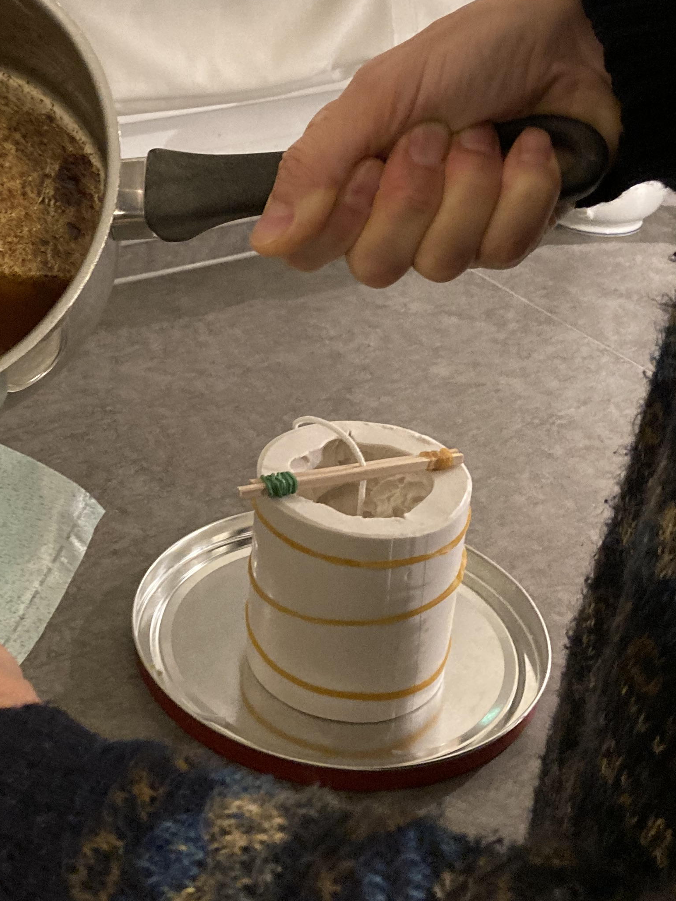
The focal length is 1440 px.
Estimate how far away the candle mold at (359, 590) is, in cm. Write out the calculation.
Opposite edges: (358, 421), (358, 723)
True span ~ 11.8 cm
Apparent span = 723 - 421 = 302 px
Distance from the camera = focal length * true span / apparent span = 1440 * 11.8 / 302 = 56.3 cm
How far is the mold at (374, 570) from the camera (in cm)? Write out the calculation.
Opposite edges: (357, 420), (357, 723)
True span ~ 11.8 cm
Apparent span = 723 - 420 = 303 px
Distance from the camera = focal length * true span / apparent span = 1440 * 11.8 / 303 = 56.1 cm
